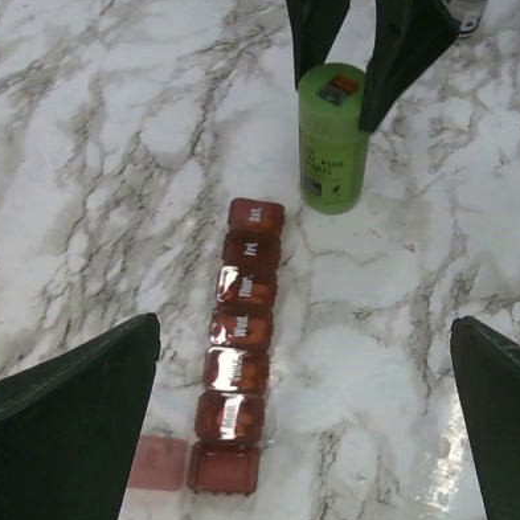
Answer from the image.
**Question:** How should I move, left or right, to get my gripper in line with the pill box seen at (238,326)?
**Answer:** left

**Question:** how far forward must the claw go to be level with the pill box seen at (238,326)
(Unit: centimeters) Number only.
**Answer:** 10.2

